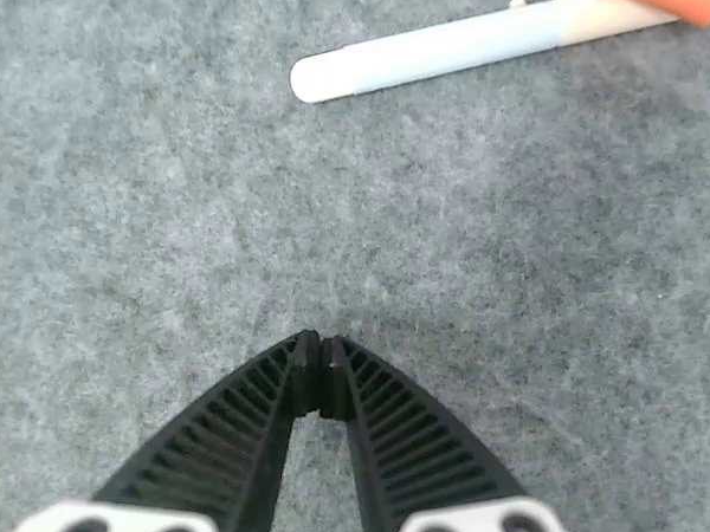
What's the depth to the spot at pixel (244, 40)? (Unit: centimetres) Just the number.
15.0

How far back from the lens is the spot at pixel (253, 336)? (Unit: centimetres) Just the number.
14.2

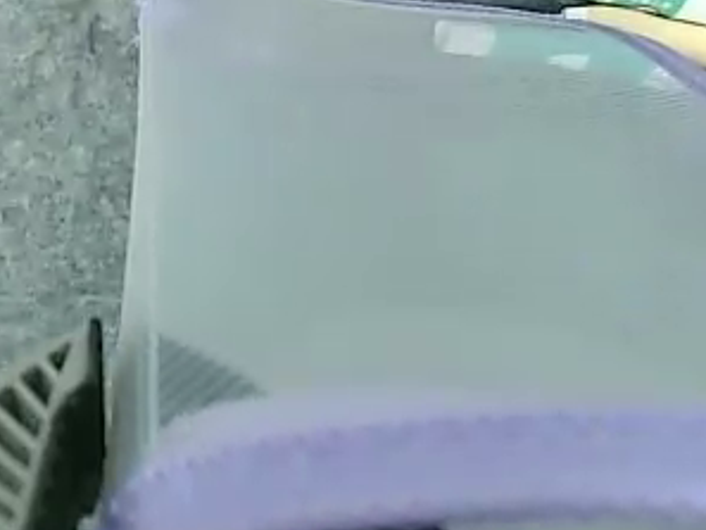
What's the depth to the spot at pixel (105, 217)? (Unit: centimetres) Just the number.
26.2

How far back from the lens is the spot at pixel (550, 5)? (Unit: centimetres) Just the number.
30.2

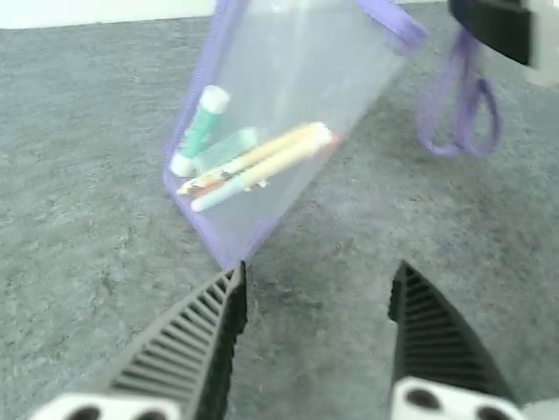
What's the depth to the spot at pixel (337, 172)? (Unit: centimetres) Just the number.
39.2

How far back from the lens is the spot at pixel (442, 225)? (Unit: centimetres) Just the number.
37.7

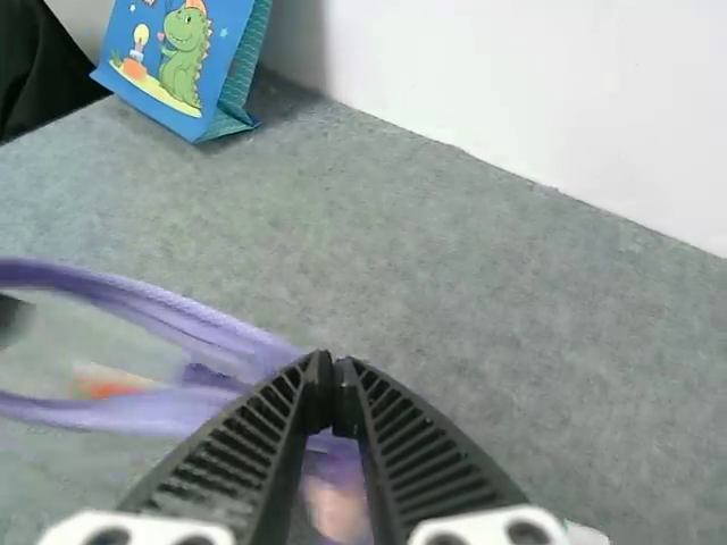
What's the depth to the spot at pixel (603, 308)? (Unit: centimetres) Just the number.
37.4

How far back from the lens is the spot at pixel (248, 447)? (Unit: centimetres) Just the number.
9.4

